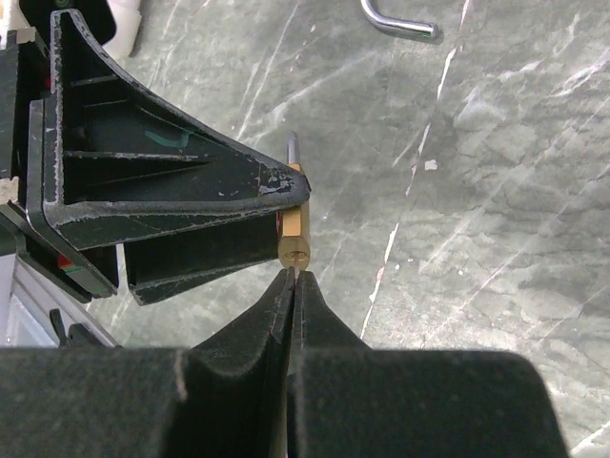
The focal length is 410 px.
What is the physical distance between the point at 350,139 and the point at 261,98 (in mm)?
86

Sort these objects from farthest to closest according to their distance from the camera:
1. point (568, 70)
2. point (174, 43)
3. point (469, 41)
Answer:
point (174, 43) → point (469, 41) → point (568, 70)

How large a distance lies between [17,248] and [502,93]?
0.710ft

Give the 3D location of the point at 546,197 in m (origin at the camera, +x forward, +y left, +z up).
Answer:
(0.192, -0.114, 0.015)

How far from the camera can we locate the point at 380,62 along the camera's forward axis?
0.805 ft

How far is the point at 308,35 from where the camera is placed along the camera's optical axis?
0.28m

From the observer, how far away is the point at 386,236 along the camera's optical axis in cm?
24.3

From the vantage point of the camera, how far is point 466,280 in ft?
0.70

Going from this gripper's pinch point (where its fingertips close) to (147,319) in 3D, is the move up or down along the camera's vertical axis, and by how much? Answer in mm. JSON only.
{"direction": "down", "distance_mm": 68}

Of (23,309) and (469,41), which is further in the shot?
(23,309)

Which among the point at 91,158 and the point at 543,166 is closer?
the point at 91,158

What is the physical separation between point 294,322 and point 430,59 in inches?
7.46

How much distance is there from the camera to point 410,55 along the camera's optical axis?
234mm

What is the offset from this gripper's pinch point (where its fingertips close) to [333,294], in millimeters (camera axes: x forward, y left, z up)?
(117, -21, -24)

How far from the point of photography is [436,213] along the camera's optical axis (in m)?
0.23

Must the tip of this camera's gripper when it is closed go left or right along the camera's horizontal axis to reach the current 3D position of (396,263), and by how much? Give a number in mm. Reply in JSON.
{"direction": "right", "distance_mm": 56}

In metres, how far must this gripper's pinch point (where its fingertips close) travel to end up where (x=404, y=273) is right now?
0.11

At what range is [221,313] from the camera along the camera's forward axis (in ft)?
1.09

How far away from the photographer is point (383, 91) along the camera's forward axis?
0.24 m

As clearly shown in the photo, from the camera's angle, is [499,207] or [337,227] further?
[337,227]

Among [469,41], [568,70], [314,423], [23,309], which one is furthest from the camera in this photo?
[23,309]

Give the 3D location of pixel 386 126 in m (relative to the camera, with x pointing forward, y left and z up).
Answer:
(0.243, -0.048, 0.061)

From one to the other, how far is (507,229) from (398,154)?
7.3 cm

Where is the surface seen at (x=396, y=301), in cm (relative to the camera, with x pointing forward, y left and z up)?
(23.9, -5.3, -4.2)

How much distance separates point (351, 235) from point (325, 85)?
0.327 feet

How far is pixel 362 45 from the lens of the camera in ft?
0.83

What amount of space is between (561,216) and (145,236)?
18.0 centimetres
